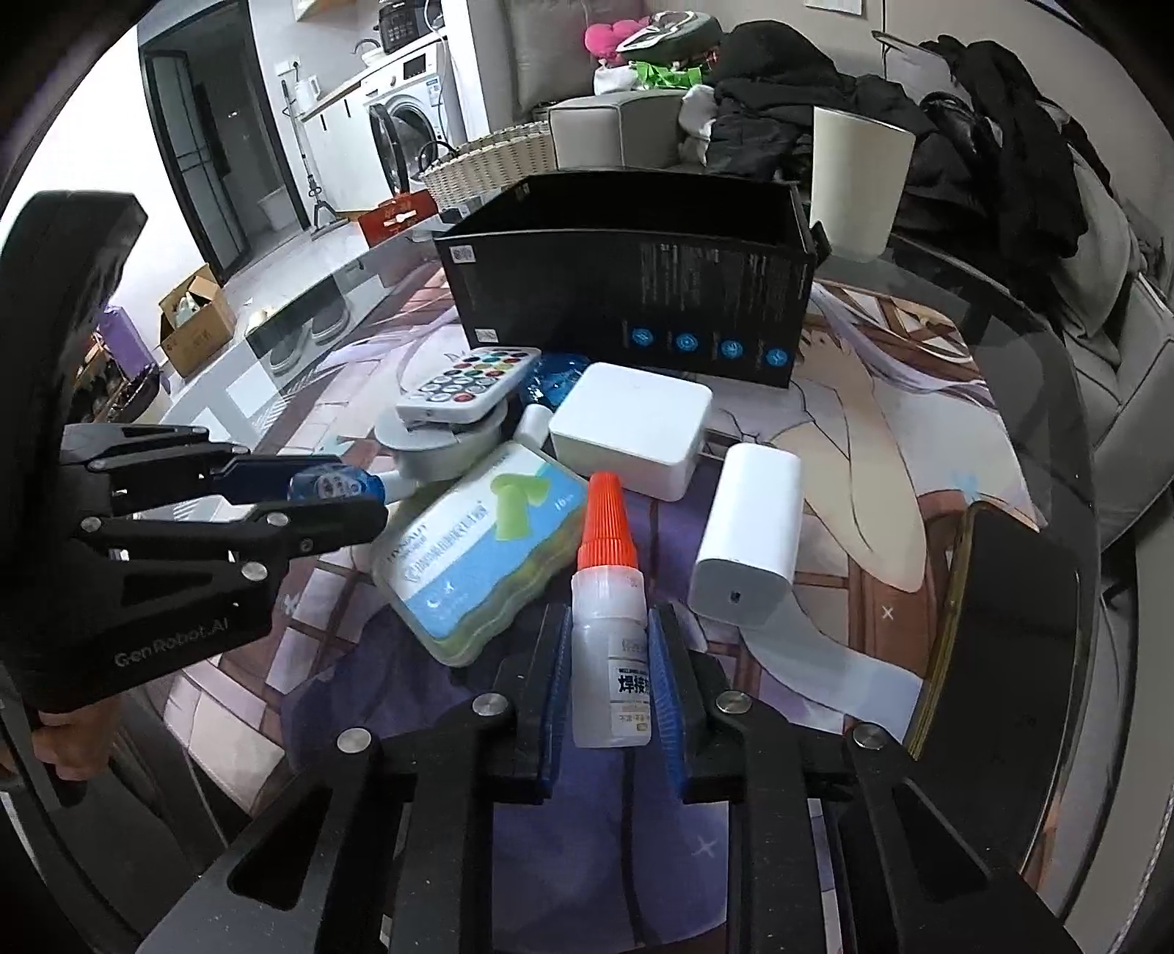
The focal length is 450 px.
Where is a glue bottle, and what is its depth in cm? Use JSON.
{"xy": [609, 610], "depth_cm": 11.6}
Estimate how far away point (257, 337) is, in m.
0.331
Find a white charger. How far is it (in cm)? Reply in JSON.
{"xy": [743, 571], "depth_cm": 11.3}
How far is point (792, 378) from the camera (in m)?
0.210
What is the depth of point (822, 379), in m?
0.209
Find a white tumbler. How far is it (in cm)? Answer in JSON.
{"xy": [870, 194], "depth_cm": 23.8}
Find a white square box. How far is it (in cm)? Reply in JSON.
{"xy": [629, 422], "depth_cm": 16.7}
